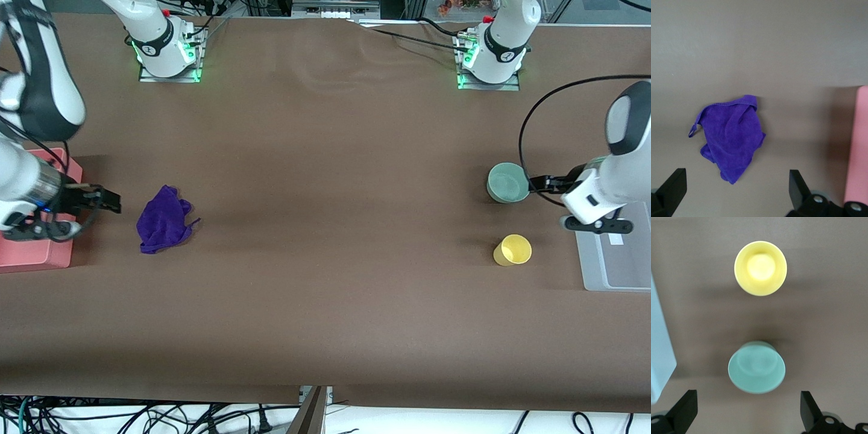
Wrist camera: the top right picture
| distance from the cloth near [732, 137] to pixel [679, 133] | 13.2 centimetres |
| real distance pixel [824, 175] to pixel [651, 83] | 43.4 centimetres |
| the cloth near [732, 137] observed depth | 34.8 centimetres |
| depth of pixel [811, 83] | 36.1 centimetres |
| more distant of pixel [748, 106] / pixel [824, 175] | pixel [824, 175] |
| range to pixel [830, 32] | 34.2 centimetres |
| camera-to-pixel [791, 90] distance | 36.4 centimetres |
